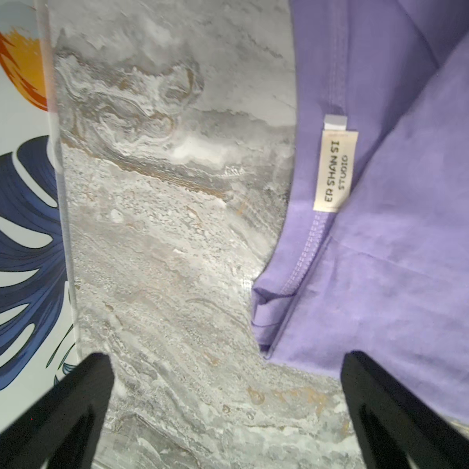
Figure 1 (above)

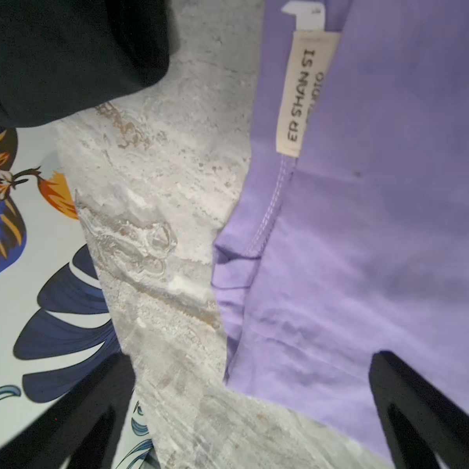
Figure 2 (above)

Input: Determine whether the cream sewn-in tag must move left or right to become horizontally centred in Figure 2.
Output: left
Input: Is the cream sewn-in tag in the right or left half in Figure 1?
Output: right
